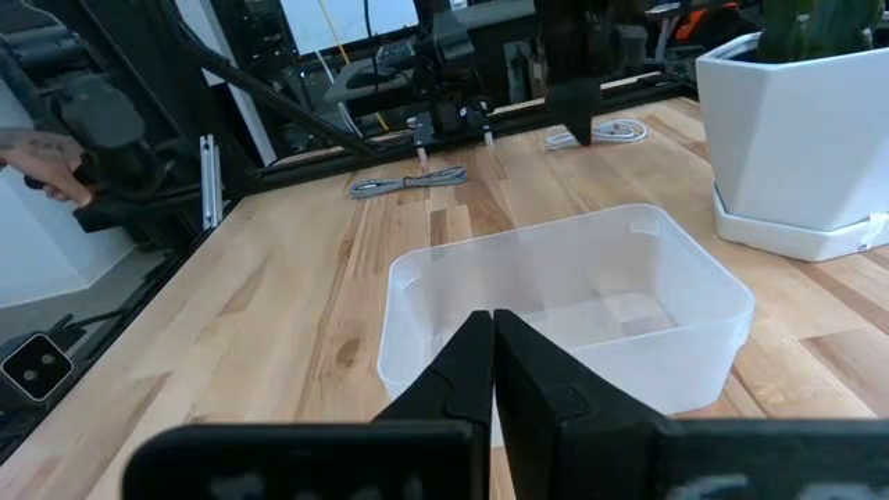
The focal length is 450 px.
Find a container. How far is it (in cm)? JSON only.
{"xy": [603, 275], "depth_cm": 34.7}
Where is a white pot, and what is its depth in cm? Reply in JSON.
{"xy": [798, 113], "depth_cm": 28.2}
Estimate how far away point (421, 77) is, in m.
0.67
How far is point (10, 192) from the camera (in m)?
2.45
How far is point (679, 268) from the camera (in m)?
0.29
